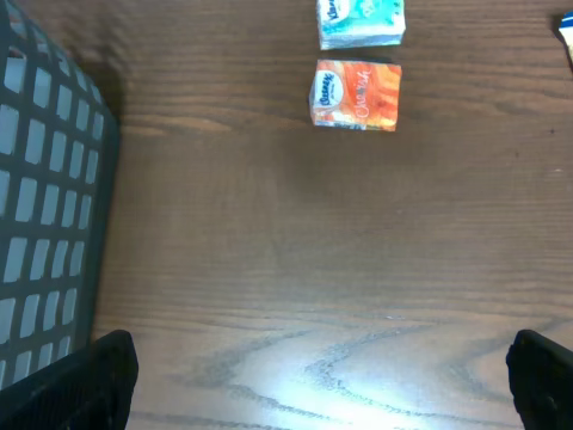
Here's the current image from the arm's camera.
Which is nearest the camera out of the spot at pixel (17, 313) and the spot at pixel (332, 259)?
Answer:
the spot at pixel (17, 313)
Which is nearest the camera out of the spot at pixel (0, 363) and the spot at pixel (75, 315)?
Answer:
the spot at pixel (0, 363)
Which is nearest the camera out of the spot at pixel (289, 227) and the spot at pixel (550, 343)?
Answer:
the spot at pixel (550, 343)
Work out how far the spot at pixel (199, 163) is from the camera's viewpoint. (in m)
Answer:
0.363 meters
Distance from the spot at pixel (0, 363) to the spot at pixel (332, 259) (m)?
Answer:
0.234 meters
